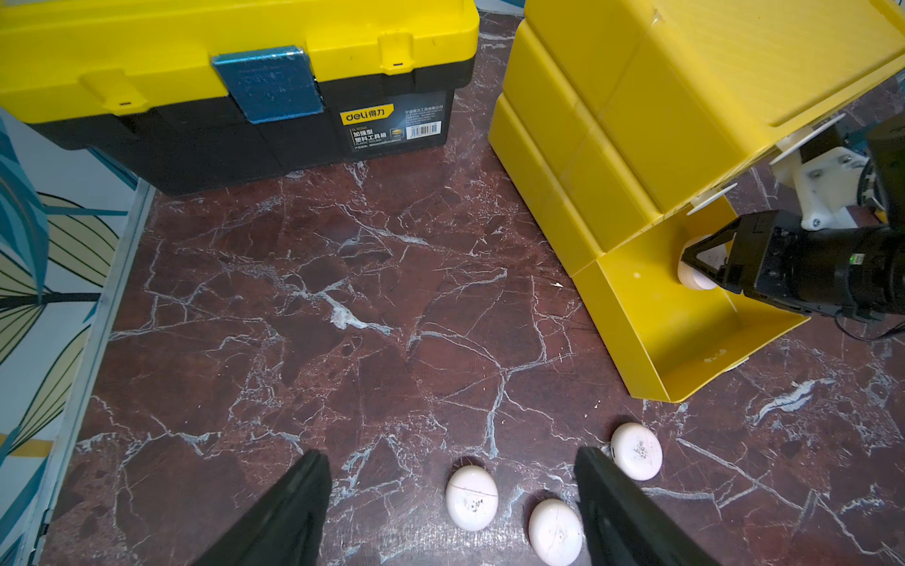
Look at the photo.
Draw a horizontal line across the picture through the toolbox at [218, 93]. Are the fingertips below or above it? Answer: below
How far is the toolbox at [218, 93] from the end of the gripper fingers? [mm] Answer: 302 mm
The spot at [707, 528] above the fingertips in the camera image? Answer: no
